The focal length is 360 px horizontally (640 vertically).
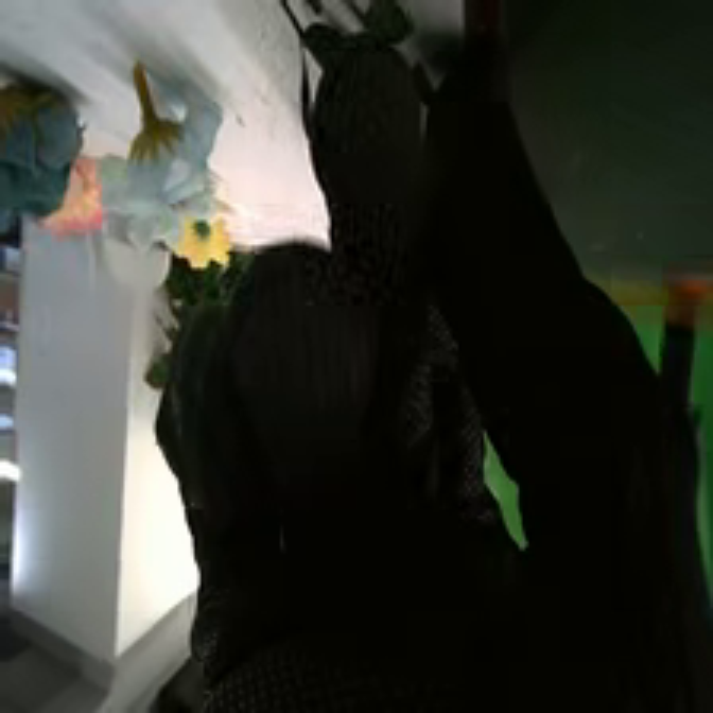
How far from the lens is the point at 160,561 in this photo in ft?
9.966

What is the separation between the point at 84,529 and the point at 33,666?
73.0cm

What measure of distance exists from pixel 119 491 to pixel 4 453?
1166 millimetres

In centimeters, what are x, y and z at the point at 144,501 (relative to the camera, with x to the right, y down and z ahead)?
(-168.7, 65.1, 280.1)

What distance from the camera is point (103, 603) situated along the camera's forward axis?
2.658 m

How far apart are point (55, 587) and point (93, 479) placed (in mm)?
610

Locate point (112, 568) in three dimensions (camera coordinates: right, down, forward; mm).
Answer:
(-1827, 892, 2637)

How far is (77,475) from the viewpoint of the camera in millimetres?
2659

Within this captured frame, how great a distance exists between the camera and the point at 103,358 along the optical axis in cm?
259.0

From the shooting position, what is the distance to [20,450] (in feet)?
8.995

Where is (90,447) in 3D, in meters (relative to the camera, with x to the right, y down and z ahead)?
(-1.989, 0.388, 2.633)

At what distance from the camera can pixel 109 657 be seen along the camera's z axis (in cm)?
266.1

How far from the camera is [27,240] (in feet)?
8.748

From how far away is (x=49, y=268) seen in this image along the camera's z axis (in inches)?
103.96

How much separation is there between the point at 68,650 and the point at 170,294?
5.646 feet

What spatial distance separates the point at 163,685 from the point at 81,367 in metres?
1.750

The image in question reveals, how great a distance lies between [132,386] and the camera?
2585 mm

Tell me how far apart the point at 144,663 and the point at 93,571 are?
2.144ft
